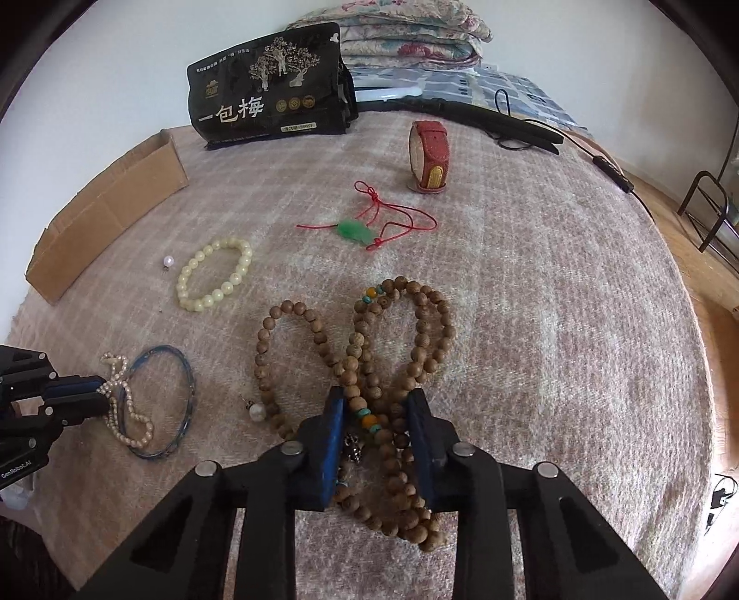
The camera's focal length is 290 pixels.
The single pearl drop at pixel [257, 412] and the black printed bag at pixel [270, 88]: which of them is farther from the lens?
black printed bag
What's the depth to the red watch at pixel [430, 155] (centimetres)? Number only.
16.6
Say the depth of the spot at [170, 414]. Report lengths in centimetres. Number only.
12.1
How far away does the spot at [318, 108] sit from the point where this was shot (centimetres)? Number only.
26.0
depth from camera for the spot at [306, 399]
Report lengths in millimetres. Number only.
123
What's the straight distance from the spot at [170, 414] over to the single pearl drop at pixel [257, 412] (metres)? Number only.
0.058
